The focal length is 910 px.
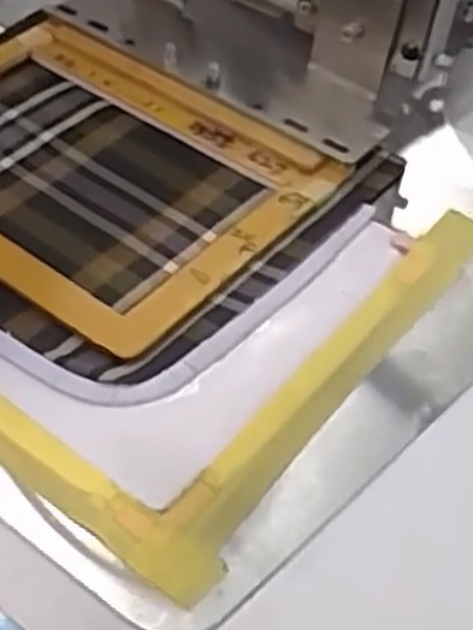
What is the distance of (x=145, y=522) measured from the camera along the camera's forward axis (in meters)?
0.33

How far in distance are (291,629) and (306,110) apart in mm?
318

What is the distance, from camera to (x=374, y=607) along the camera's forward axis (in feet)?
1.06

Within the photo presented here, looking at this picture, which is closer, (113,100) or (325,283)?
(325,283)

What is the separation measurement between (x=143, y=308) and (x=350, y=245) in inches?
4.38

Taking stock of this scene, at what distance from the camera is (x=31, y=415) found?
0.36m

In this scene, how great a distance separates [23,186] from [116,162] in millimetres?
51

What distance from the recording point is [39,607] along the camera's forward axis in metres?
0.31

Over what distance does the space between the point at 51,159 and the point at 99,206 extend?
0.140 feet

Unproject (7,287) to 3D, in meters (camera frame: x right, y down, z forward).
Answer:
(-0.103, -0.012, 0.405)

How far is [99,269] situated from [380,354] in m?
0.13

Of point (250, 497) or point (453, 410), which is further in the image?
point (453, 410)

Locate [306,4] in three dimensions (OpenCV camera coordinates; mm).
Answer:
(38, -170, 517)

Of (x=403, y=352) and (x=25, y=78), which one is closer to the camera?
(x=403, y=352)

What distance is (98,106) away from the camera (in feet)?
1.67

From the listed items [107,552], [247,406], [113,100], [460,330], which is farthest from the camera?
[113,100]

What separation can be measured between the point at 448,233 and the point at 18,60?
26.2 cm

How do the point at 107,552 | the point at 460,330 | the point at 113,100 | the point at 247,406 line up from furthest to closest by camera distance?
the point at 113,100 > the point at 460,330 > the point at 247,406 > the point at 107,552

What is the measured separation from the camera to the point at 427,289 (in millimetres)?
428

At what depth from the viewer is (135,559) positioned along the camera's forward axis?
0.32 metres

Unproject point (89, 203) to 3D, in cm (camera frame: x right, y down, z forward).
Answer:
(-7.3, -5.5, 45.3)

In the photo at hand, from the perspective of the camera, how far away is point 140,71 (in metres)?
0.52

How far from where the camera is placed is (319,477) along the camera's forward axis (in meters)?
0.35
